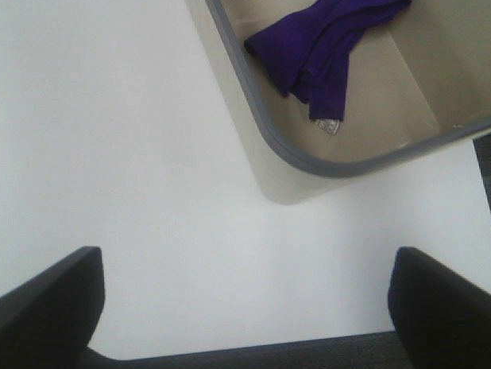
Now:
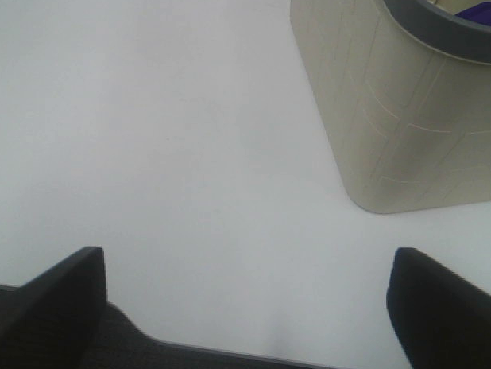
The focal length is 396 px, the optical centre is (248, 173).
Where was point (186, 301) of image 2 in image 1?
[151, 323]
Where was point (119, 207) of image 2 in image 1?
[67, 249]
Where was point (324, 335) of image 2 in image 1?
[267, 322]
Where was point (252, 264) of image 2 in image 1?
[200, 276]
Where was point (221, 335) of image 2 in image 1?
[186, 343]
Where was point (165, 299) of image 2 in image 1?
[133, 325]
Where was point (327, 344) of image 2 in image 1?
[271, 329]
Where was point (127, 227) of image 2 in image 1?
hidden
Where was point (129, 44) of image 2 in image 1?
[18, 54]
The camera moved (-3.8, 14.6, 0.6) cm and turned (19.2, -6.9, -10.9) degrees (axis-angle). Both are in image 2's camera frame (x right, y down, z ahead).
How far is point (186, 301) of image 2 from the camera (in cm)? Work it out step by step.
Match in image 1: (151, 323)
Lens distortion: small
With the camera's turn undone = (151, 323) rotated by (-19.2, 6.9, 10.9) degrees = (141, 473)
Shift in y = 473 - 301 = 172 px
Pixels from centre = 473 - 173 = 300 px
Depth = (focal length · move down - pixels from centre · move ahead) / shift = (396 · 14.6 - 300 · 0.6) / 172 = (5781.6 - 180) / 172 = 5601.6 / 172 = 32.6 cm
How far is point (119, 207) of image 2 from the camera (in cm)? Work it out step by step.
Match in image 1: (67, 249)
Lens distortion: small
With the camera's turn undone = (67, 249) rotated by (-19.2, 6.9, 10.9) degrees = (81, 357)
Shift in y = 357 - 207 = 150 px
Pixels from centre = 357 - 173 = 184 px
Depth = (focal length · move down - pixels from centre · move ahead) / shift = (396 · 14.6 - 184 · 0.6) / 150 = (5781.6 - 110.4) / 150 = 5671.2 / 150 = 37.8 cm
